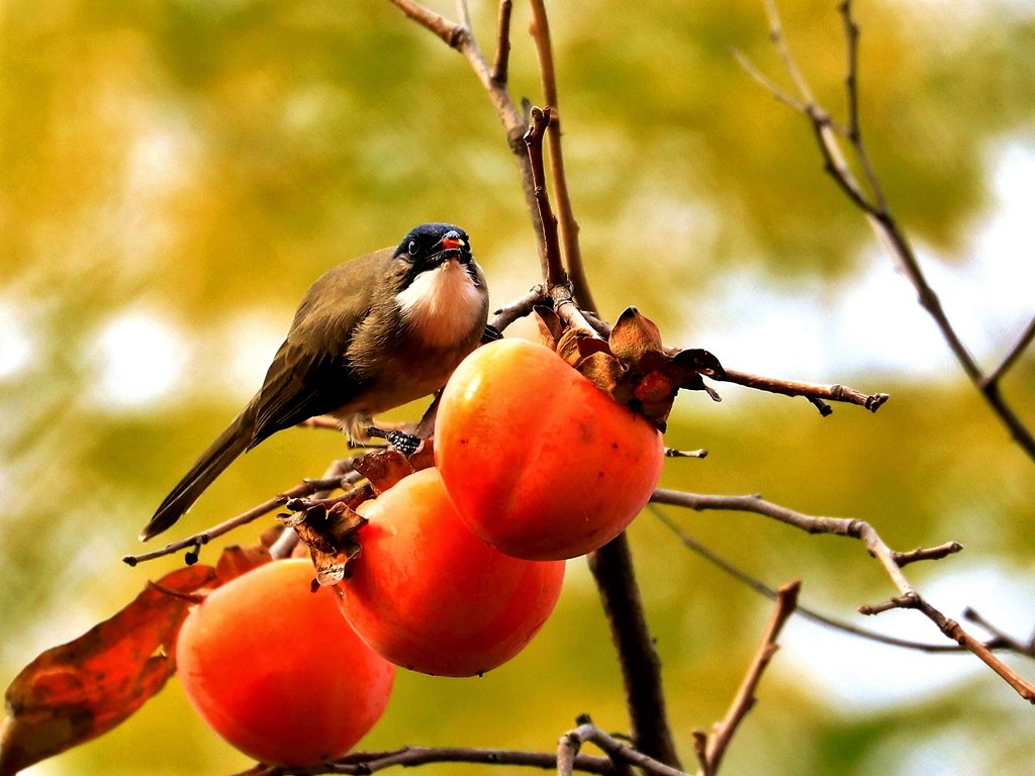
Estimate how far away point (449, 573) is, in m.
5.219
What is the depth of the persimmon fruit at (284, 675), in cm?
529.0
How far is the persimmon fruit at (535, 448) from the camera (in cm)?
519.1
